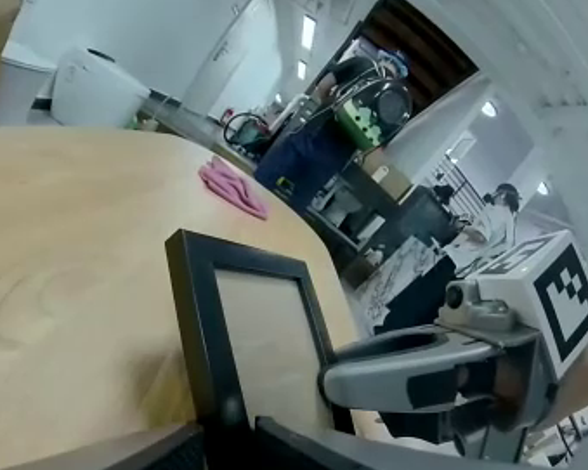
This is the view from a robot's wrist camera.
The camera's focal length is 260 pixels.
(1) Now find how far the point at <429, 158> is from the point at <52, 124>. (Unit: metres) Digits only.
Solution: 3.14
(2) Now find how far the point at <117, 61> is from the point at <413, 241>. (Unit: metres) Digits only.
Solution: 2.99
(3) Now find how far the point at <203, 434> is from the point at <215, 150>. (Unit: metres) Digits only.
Solution: 2.59
(4) Tell me if the point at <117, 61> is farther away than the point at <52, 124>.
Solution: yep
(5) camera to the point at <215, 150> distance pls
(Unit: metres) Digits only.
Solution: 2.41
